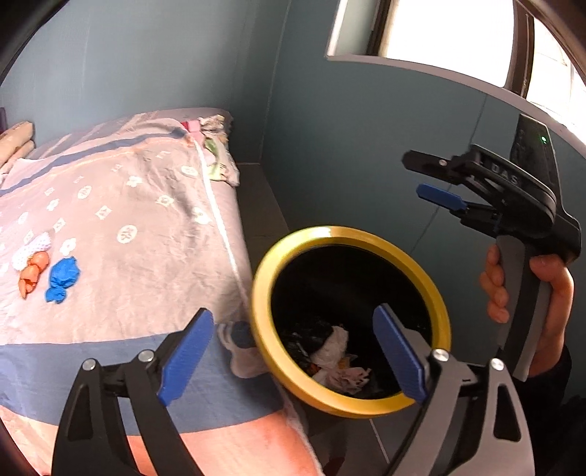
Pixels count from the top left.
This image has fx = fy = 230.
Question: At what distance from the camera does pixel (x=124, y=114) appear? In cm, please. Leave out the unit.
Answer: 105.7

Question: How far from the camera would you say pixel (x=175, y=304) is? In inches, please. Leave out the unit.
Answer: 10.7

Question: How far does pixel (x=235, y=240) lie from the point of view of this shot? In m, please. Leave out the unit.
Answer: 0.418

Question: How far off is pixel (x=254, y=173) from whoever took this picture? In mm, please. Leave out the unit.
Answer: 1614

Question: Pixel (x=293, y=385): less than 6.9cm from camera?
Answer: nope

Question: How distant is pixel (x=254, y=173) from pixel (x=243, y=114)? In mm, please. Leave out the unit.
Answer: 470

